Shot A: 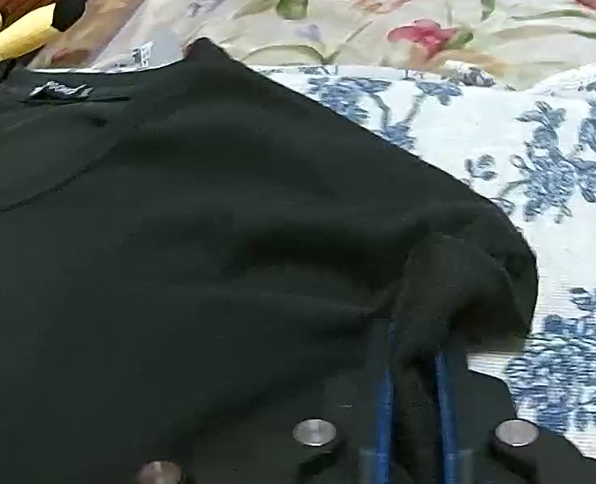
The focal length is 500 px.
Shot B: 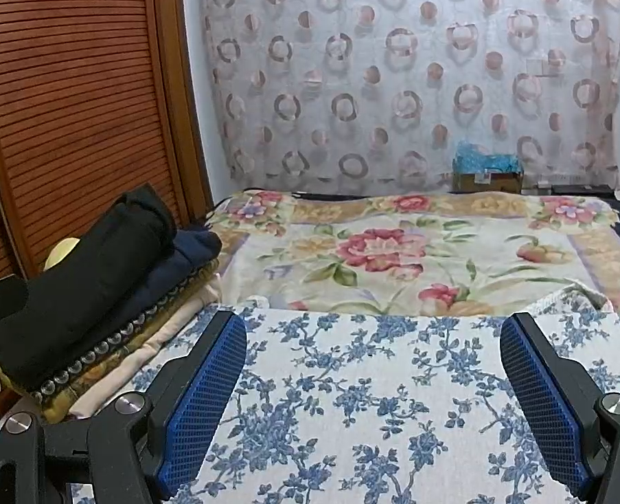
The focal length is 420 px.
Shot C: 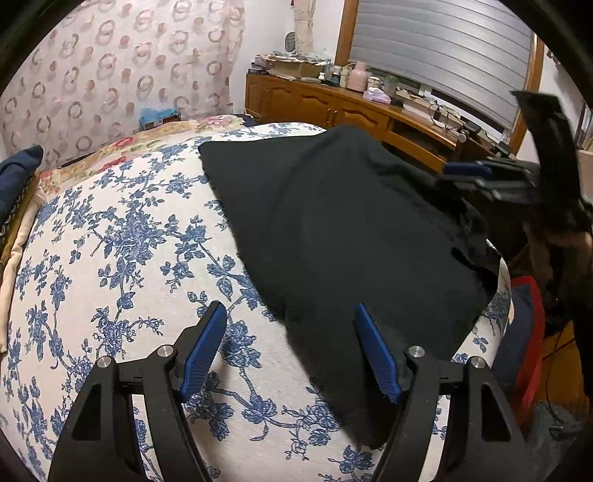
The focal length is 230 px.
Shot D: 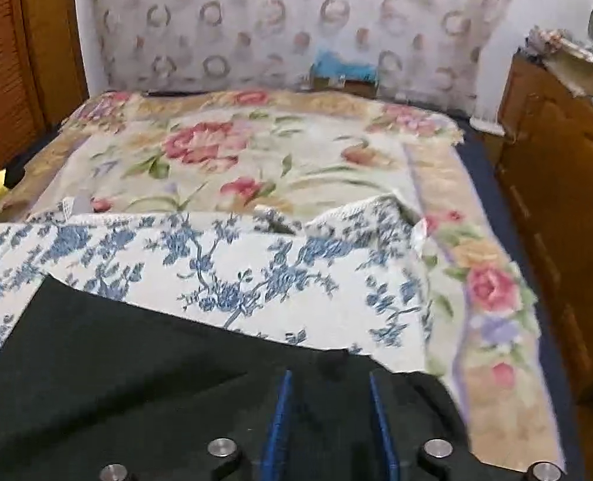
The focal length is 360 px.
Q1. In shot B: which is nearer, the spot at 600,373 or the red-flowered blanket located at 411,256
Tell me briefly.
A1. The spot at 600,373 sits closer.

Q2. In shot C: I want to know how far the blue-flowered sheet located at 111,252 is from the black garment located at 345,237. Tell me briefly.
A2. 19.7 cm or so.

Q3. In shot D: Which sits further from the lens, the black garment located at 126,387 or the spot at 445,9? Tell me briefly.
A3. Looks like the spot at 445,9.

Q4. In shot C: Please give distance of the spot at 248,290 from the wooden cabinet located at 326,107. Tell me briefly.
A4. Around 142.0 cm, point to point.

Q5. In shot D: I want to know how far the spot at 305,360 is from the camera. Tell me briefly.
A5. Roughly 17.2 cm.

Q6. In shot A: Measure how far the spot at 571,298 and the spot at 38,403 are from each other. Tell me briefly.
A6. Roughly 14.0 cm in a straight line.

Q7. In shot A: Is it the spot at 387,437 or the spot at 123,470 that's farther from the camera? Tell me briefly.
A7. The spot at 123,470, by depth.

